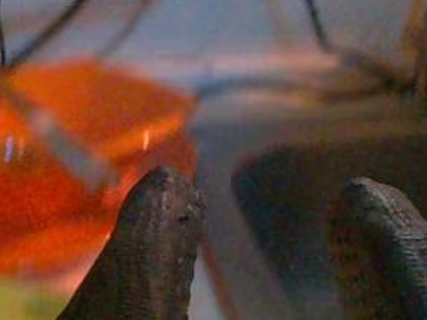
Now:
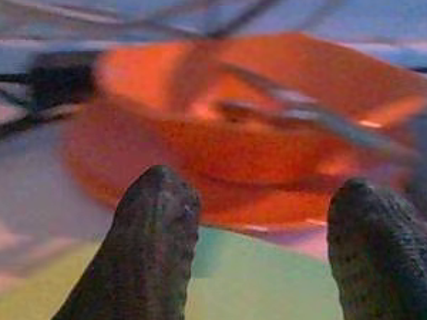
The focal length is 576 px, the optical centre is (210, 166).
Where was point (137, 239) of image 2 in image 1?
on the gripper
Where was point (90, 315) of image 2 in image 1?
on the gripper
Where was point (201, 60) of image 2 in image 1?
out of view
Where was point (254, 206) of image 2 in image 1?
[26, 244]
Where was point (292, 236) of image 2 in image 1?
[66, 270]
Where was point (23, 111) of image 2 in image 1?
out of view
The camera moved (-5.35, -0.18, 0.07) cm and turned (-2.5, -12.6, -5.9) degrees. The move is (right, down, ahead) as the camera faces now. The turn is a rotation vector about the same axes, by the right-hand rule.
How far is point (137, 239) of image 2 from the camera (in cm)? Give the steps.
Match in image 1: it moves with the camera, so can't triangulate
Depth by eye ≈ 7.8 cm
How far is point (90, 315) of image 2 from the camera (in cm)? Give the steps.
Match in image 1: it moves with the camera, so can't triangulate
Depth by eye ≈ 6.7 cm
